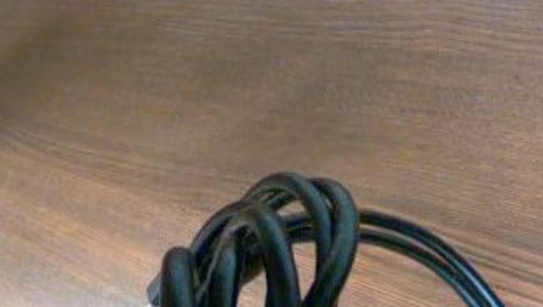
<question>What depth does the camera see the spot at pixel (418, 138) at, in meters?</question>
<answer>Estimated at 0.427 meters.</answer>
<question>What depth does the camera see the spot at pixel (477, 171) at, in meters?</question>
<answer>Estimated at 0.397 meters.</answer>
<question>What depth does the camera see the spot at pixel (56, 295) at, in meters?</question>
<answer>Estimated at 0.543 meters.</answer>
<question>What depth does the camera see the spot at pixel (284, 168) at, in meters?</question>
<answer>Estimated at 0.473 meters.</answer>
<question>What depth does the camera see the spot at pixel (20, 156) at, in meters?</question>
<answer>Estimated at 0.662 meters.</answer>
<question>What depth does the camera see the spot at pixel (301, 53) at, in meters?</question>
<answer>Estimated at 0.511 meters.</answer>
